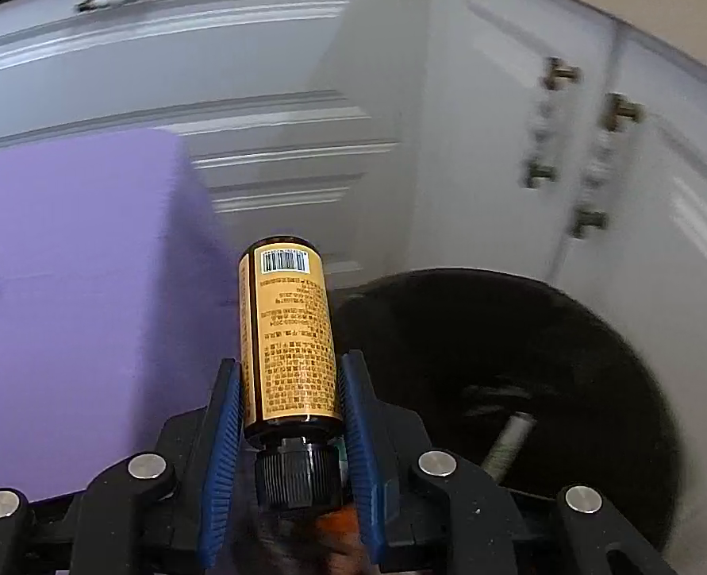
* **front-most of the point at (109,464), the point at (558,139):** point at (109,464)
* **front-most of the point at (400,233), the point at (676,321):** point at (676,321)
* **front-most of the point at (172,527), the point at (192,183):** point at (172,527)
